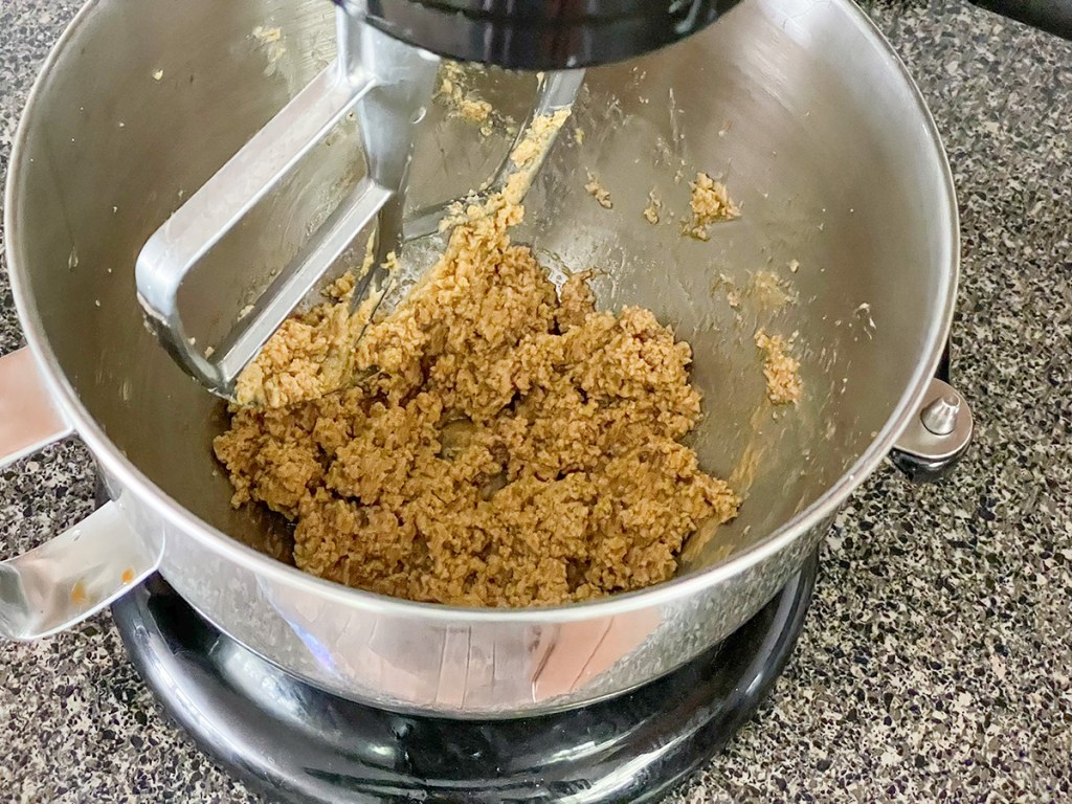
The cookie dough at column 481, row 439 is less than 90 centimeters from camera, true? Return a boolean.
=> True
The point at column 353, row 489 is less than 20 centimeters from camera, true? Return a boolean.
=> False
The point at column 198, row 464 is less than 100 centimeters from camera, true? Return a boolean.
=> True
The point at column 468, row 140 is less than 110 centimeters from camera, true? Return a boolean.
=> True
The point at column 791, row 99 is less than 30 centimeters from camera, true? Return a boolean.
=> False
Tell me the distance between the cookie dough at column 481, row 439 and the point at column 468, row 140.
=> 8.8 centimeters
